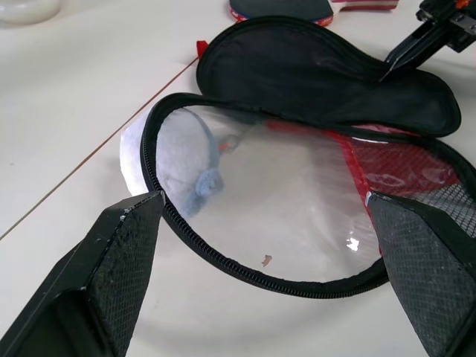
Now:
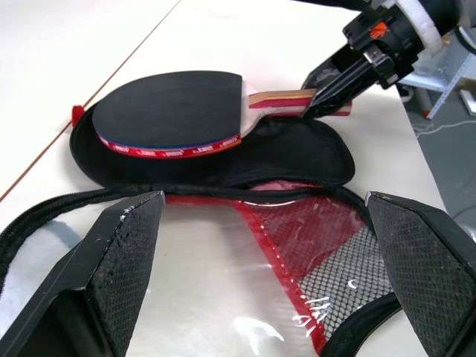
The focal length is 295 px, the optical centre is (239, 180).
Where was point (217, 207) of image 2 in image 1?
[314, 136]
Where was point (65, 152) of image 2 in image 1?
[191, 77]
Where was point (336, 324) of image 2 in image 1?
hidden
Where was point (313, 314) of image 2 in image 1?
hidden
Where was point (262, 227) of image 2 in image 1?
[355, 157]
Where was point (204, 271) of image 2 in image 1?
[296, 184]
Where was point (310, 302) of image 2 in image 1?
hidden
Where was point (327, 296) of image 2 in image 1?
hidden
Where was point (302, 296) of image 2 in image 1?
hidden
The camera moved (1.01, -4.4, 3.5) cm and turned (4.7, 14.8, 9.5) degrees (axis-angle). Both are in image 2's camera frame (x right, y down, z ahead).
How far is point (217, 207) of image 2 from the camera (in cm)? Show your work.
Same point in image 1: (314, 136)
Lens distortion: small
Corrected for the turn = (314, 136) rotated by (-4.7, -14.8, -9.5) degrees = (230, 156)
Parallax in y = 156 - 207 = -51 px
Pixels from centre = 156 - 180 = -24 px
Depth = (focal length * move down - pixels from centre * move ahead) / parallax = (295 * (-4.4) - (-24) * 3.5) / (-51) = (-1298 - (-84)) / (-51) = -1214 / (-51) = 23.8 cm
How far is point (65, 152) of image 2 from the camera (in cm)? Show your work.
Same point in image 1: (191, 77)
Lens distortion: small
Corrected for the turn = (191, 77) rotated by (-4.7, -14.8, -9.5) degrees = (94, 112)
Parallax in y = 112 - 152 = -40 px
Pixels from centre = 112 - 180 = -68 px
Depth = (focal length * move down - pixels from centre * move ahead) / parallax = (295 * (-4.4) - (-68) * 3.5) / (-40) = (-1298 - (-238)) / (-40) = -1060 / (-40) = 26.5 cm
